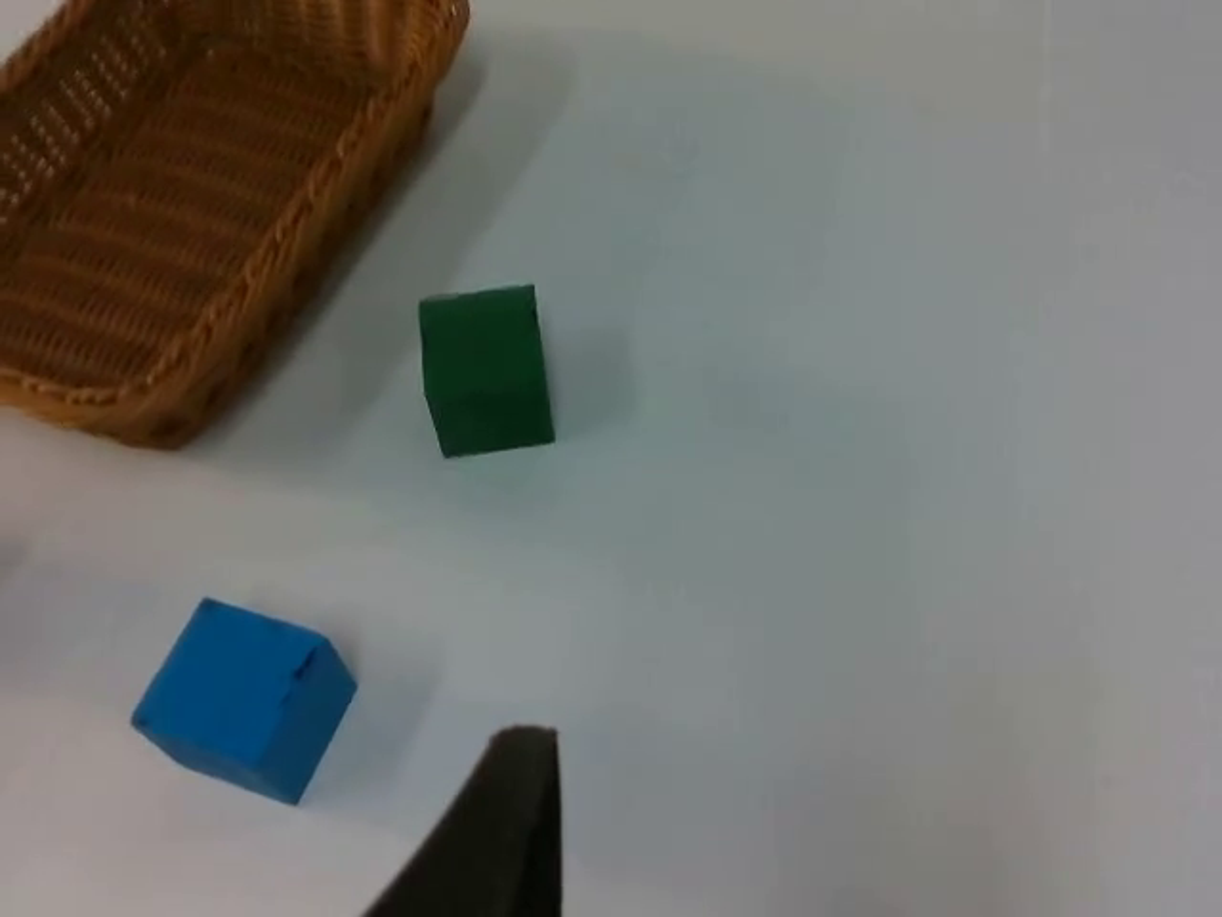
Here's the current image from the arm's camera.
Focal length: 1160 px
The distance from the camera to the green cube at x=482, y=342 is 46.7 centimeters.
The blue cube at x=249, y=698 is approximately 6.3 centimeters in width.
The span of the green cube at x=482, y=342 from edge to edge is 4.7 centimeters.
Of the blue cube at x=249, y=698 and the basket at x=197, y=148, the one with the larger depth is the basket.
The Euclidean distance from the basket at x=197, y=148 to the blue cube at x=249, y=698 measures 32.6 centimeters.
